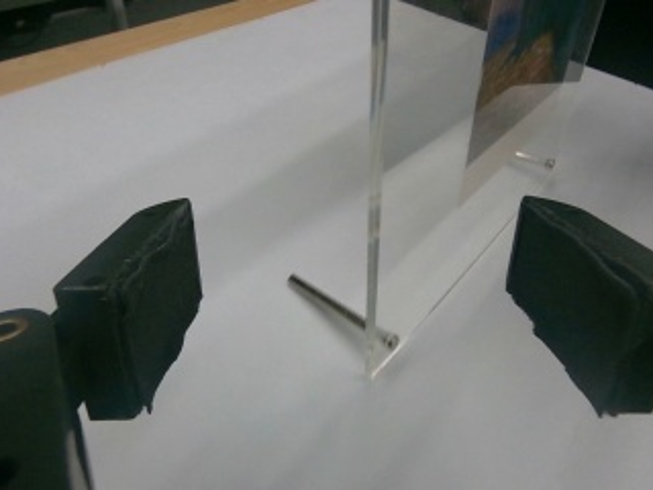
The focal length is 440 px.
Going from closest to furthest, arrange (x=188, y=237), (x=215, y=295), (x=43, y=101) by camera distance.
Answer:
(x=188, y=237), (x=215, y=295), (x=43, y=101)

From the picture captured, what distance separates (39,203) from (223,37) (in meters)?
0.282

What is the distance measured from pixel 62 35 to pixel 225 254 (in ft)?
6.834

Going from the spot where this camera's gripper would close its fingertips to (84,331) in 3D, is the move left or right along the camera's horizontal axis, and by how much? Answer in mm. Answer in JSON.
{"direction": "left", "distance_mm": 43}

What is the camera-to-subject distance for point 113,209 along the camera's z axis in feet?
0.893

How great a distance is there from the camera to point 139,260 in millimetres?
78

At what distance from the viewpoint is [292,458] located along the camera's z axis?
183mm

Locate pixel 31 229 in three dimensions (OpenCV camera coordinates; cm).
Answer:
(-17.0, -0.9, 25.3)

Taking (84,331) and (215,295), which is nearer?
(84,331)

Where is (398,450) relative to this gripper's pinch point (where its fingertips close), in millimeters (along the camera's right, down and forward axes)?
(26, 93, 82)

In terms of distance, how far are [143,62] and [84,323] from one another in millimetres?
404

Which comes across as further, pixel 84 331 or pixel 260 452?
pixel 260 452

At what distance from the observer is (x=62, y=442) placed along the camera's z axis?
50 mm

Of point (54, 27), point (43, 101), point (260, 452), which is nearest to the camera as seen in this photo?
point (260, 452)

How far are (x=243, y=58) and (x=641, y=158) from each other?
1.243 ft

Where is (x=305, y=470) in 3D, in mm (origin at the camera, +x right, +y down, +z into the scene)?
(-9, 92, 180)

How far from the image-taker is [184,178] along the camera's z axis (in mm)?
300

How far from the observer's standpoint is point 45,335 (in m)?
0.065

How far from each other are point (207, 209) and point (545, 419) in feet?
0.723

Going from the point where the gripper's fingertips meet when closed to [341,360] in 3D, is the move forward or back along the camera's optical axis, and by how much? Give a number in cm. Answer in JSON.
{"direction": "forward", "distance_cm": 11.0}

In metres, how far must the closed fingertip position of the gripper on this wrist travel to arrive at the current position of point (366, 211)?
0.191

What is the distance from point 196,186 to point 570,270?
0.251 metres

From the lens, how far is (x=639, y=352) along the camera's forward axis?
7.5cm

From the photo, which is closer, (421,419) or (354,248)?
(421,419)

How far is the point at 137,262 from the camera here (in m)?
0.077

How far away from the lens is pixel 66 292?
0.068 m

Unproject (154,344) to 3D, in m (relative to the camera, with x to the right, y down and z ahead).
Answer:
(-0.031, 0.018, 0.080)
